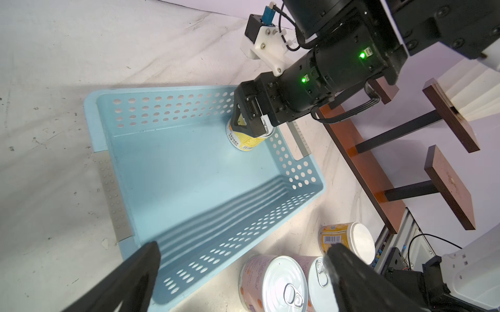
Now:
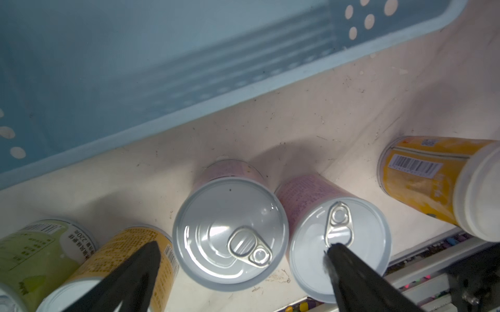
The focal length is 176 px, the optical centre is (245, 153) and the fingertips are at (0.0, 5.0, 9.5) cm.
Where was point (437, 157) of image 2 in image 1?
[338, 233]
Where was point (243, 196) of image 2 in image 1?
[285, 265]
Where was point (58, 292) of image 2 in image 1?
out of view
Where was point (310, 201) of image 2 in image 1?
[306, 264]
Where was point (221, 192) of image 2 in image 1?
[276, 265]
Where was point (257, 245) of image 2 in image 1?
[295, 294]
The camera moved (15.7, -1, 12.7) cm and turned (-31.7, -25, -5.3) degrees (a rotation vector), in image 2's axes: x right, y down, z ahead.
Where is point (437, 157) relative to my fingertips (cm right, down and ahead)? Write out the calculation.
Same point in image 1: (338, 233)
Lens distortion: small
With the camera's turn undone = (338, 233) rotated by (31.7, 25, 5.3) degrees = (446, 154)
Shift in x = 446 − 437 = 9 px, too small to triangulate
Depth by eye ≈ 13.9 cm
Right of the camera = (x − centre x) × depth ÷ focal length = (437 − 245) × 13.9 ÷ 176 = 15.2 cm
Down from the camera = (y − centre y) × depth ÷ focal length = (157 − 153) × 13.9 ÷ 176 = 0.3 cm
Offset = (right, down, depth) − fingertips = (15.2, 0.3, 13.9) − (0.0, 5.0, 9.5) = (15.2, -4.7, 4.4) cm
Between the fingers? no
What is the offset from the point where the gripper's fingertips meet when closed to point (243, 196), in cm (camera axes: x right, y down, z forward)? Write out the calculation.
Same point in image 1: (285, 265)
Lens distortion: small
With the camera's turn undone = (285, 265) rotated by (31.7, 25, 5.3) degrees = (358, 170)
Shift in x = 358 − 243 = 115 px
Pixels from centre = 358 − 245 = 113 px
Depth = (focal length × move right − pixels from centre × move ahead) ÷ shift = (176 × 15.7 − 113 × 12.7) ÷ 115 = (2763.2 − 1435.1) ÷ 115 = 1328.1 ÷ 115 = 11.5 cm
Right of the camera ≈ -0.2 cm
Down from the camera ≈ 2.6 cm
Offset = (right, down, depth) − fingertips = (-0.2, 2.6, 11.5) − (0.0, 5.0, 9.5) = (-0.2, -2.4, 2.0) cm
Between the fingers? no
